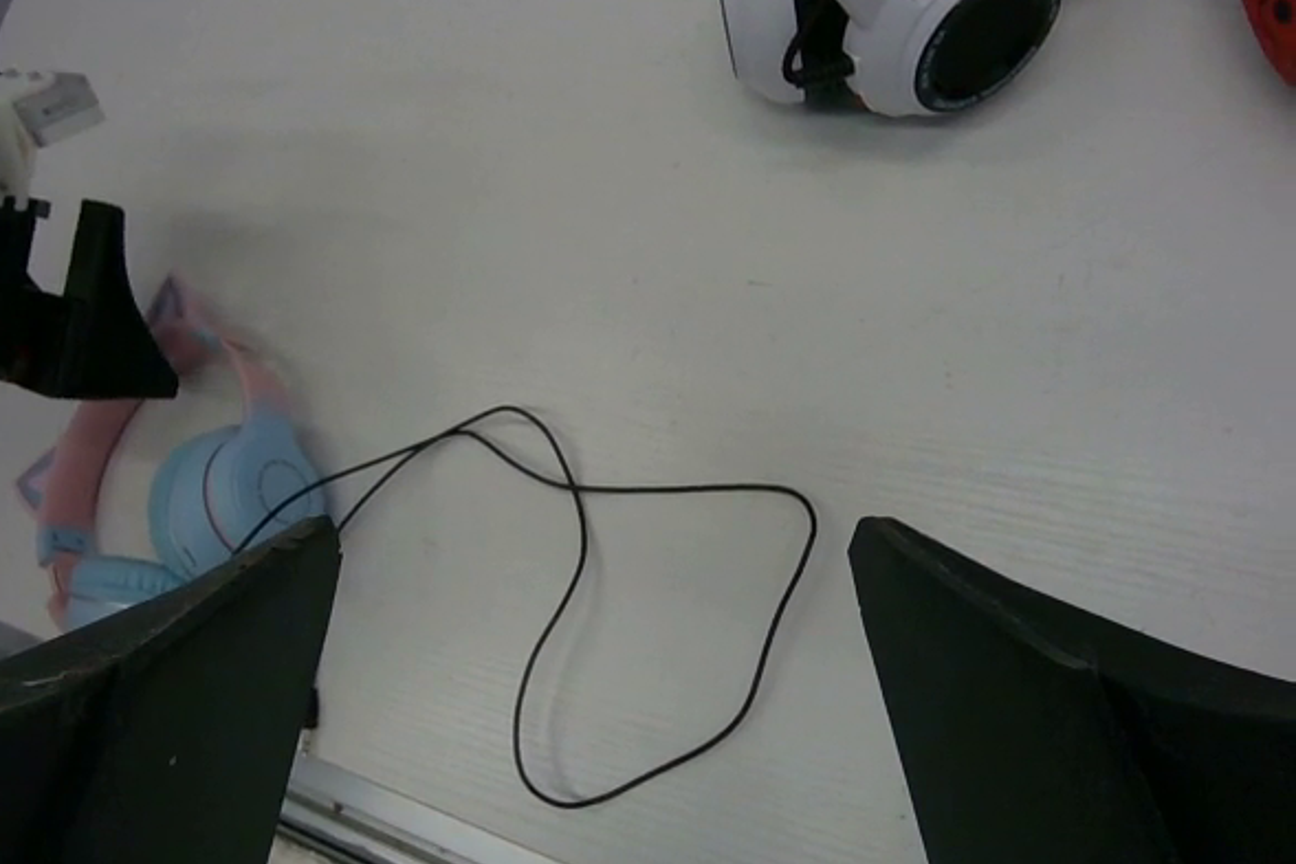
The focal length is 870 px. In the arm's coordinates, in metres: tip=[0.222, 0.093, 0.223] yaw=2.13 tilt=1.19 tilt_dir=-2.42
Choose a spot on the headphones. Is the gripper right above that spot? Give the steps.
Headphones: at (912, 3)
Going straight down, the gripper lands at: (812, 613)
Error right in the image ≈ 0.068 m
Error up in the image ≈ 0.217 m
Image right, in the arm's axes = (cos(yaw), sin(yaw)) = (cos(2.13), sin(2.13)) = (-0.531, 0.848)
Image up, in the arm's axes = (-sin(yaw), cos(yaw)) = (-0.848, -0.531)
Move = error right × image right + error up × image up = 0.068 × (-0.531, 0.848) + 0.217 × (-0.848, -0.531) = (-0.220, -0.058) m
Target = tip + move = (0.222, 0.093) + (-0.220, -0.058) = (0.002, 0.035) m
Distance to move = √((-0.220)² + (-0.058)²) = 0.228 m
Lined up (within 0.02 m)? 0.228 ≥ 0.02, so no
